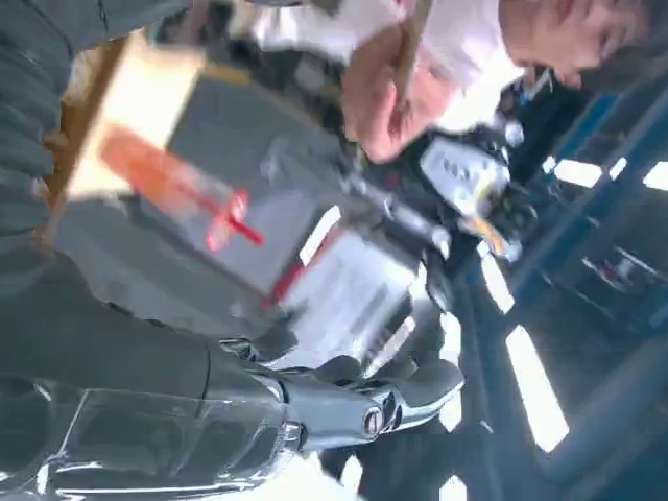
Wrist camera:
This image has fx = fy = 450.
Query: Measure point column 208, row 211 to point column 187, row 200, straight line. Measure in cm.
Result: approx 3.2cm
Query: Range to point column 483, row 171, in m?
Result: It's 2.075m away.
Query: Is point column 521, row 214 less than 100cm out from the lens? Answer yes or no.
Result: No.
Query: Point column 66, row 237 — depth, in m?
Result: 1.505m, roughly.
